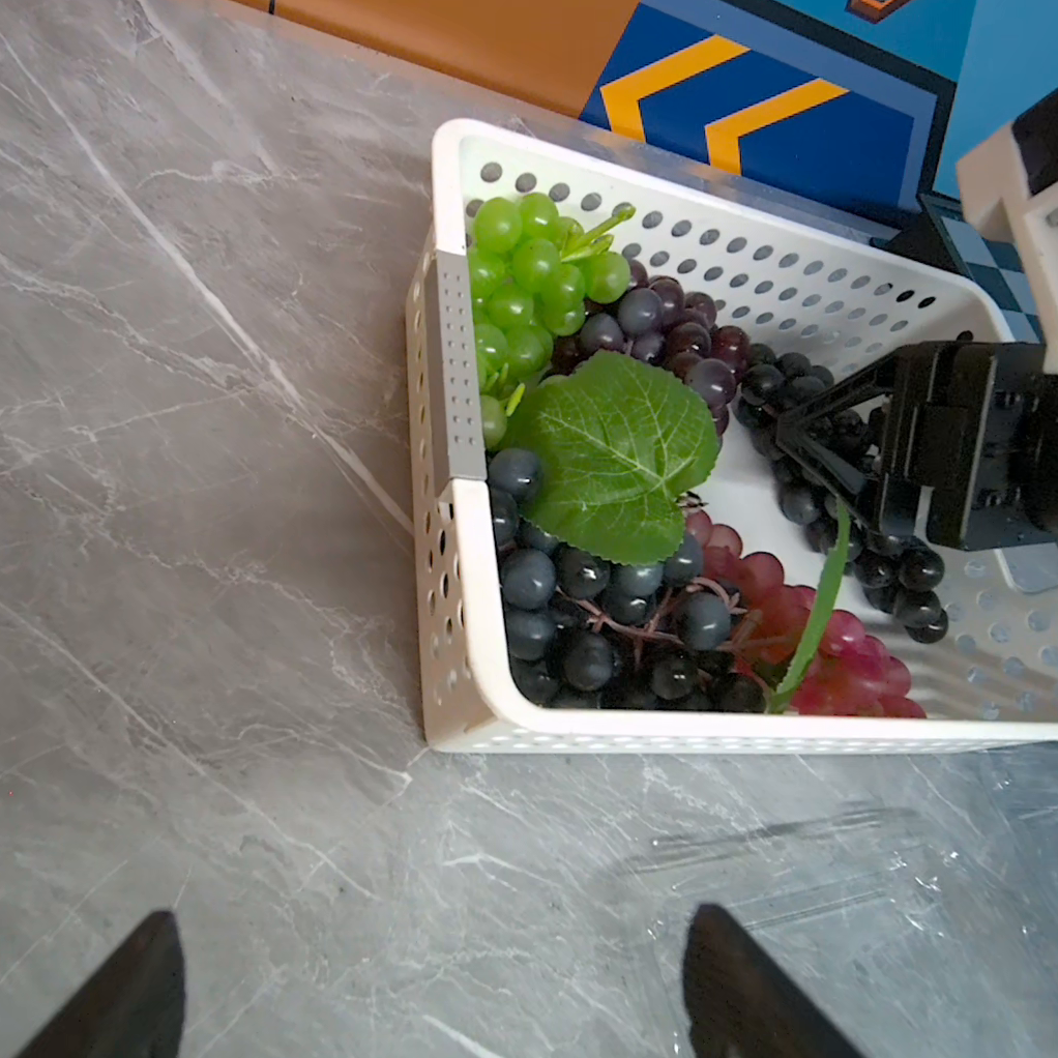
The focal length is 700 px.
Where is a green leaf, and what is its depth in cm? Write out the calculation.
Pixel: (618, 430)
Edge pixels: (569, 542), (647, 365)
Size in pixels = √((647 − 569)² + (542 − 365)²) = 193 px
Physical size ≈ 7.0 cm
Depth = focal length × physical size / size in pixels = 700 × 7.0 / 193 = 25.4 cm
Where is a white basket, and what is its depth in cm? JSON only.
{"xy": [1046, 663], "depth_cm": 30.2}
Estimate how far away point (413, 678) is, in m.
0.254
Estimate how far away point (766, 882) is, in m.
0.271
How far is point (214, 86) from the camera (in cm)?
33.6
